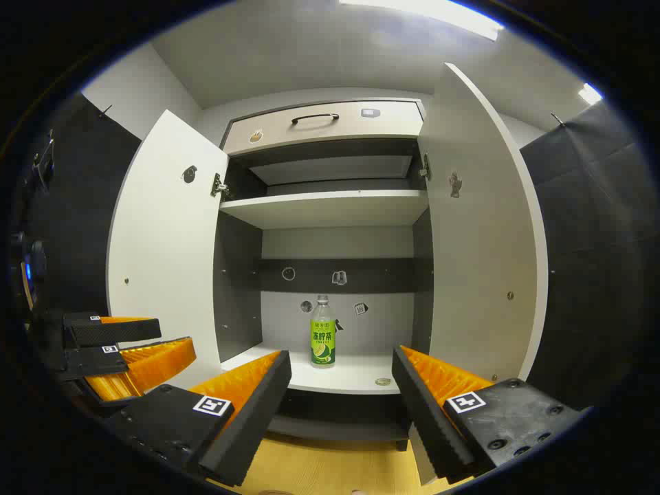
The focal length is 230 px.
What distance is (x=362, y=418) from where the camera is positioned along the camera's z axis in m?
0.448

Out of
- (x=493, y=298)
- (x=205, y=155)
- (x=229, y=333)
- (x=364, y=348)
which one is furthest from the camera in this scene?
(x=364, y=348)

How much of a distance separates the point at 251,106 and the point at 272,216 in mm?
1579

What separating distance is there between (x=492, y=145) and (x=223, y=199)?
20.72 inches

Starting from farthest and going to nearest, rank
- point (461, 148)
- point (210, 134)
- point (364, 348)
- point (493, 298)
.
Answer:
point (210, 134)
point (364, 348)
point (461, 148)
point (493, 298)

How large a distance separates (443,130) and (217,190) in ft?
1.529

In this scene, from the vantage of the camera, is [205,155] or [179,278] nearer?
[179,278]

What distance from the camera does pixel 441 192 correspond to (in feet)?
1.037

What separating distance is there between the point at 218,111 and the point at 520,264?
2243mm

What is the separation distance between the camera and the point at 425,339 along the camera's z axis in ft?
1.310

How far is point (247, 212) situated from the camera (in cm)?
50.1

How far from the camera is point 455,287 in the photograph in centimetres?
26.6

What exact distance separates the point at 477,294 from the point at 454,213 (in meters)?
0.134

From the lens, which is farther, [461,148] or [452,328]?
[452,328]

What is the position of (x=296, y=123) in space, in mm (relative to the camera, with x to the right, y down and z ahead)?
(-84, -347, 455)

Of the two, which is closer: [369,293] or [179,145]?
[179,145]

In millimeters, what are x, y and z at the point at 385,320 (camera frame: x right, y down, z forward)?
(158, 236, 583)

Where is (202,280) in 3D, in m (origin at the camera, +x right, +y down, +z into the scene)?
(-0.268, 0.077, 0.398)

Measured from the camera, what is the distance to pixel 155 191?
266 mm

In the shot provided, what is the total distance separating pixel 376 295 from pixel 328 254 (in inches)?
7.50

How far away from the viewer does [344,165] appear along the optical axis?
0.586m

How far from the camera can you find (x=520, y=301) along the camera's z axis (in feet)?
0.400

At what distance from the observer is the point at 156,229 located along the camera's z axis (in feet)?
0.915
